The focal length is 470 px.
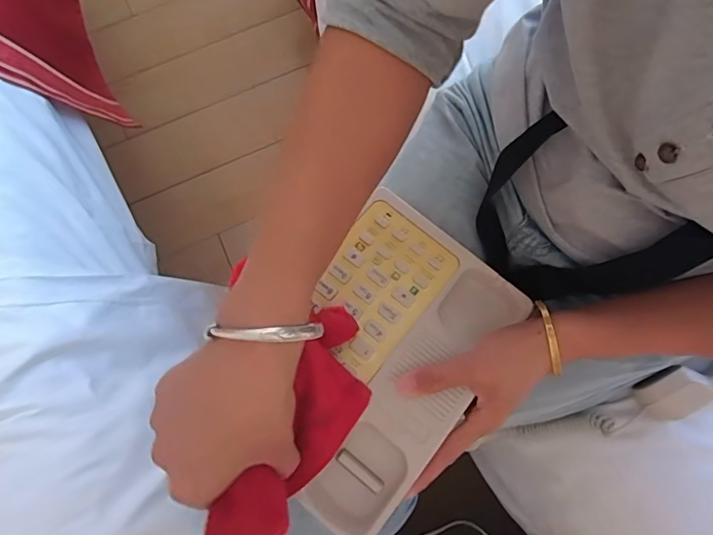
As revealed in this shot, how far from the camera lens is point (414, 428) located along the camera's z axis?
0.344m

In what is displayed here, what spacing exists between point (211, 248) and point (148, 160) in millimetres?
279

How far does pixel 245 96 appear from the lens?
47.76 inches

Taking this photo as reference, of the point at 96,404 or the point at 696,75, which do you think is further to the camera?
the point at 96,404

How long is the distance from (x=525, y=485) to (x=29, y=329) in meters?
0.600

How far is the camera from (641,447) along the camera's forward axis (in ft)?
1.465

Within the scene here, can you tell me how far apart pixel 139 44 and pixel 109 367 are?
0.986 meters

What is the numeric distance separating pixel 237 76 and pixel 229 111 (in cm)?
10.0

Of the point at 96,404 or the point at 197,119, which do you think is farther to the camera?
the point at 197,119

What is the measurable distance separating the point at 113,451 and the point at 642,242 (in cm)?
58.9

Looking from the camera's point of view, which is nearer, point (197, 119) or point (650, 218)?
point (650, 218)

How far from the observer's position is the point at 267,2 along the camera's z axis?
123.9 cm

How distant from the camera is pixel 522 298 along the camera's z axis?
14.58 inches

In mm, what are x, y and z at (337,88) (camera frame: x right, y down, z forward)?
(-9, -100, 253)

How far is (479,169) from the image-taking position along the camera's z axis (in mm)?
405

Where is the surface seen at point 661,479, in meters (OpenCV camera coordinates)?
(0.300, 0.207, 0.437)

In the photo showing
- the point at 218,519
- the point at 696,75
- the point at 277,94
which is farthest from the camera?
the point at 277,94

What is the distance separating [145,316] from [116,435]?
199mm

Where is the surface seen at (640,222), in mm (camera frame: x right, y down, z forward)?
(212, -33, 321)

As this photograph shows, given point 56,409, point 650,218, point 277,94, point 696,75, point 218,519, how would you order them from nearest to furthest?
point 696,75 → point 218,519 → point 650,218 → point 56,409 → point 277,94

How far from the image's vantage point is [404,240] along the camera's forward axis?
383 millimetres

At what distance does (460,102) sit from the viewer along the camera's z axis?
0.424 metres

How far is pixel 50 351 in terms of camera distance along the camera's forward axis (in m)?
0.585
